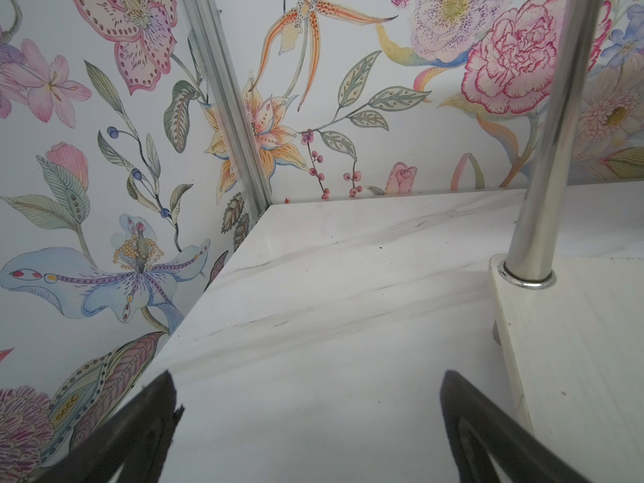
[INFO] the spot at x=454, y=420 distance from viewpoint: 4 in.
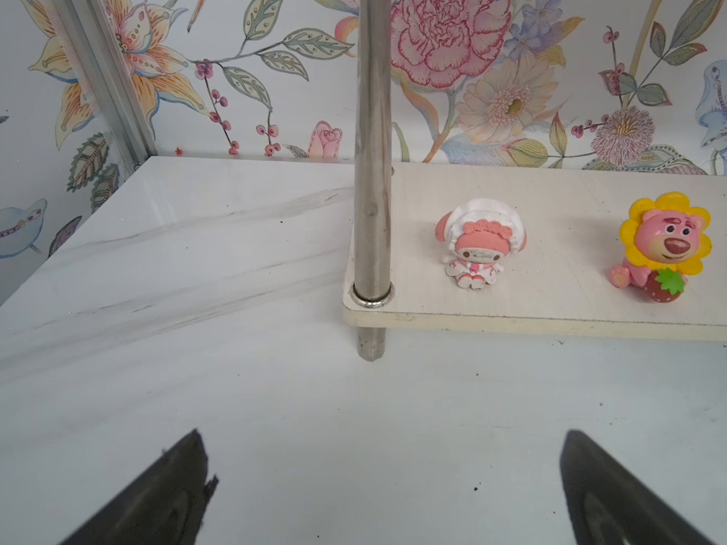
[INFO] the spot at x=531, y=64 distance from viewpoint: 18 in.
